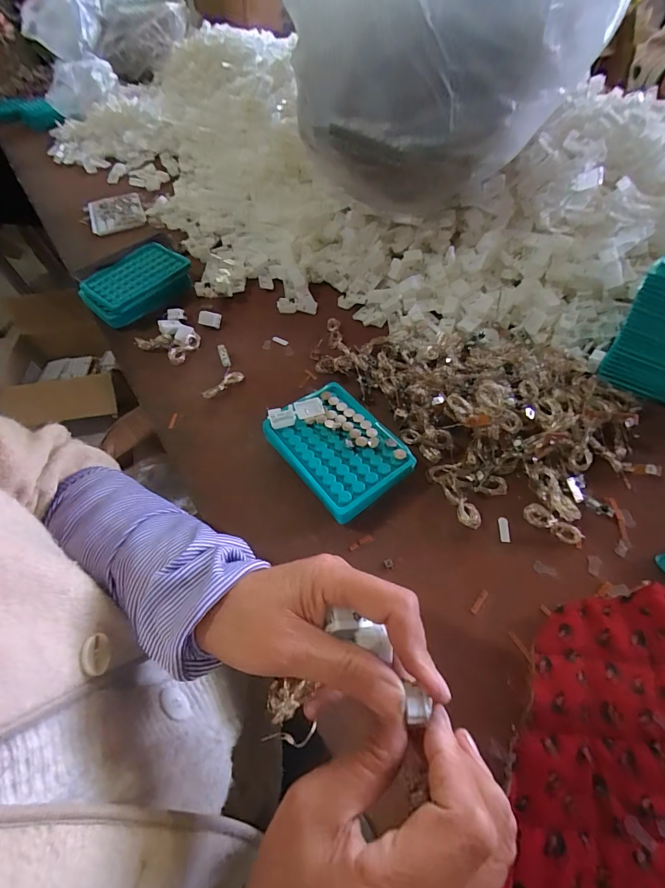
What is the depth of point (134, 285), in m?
0.55
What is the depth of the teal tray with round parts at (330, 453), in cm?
39.3
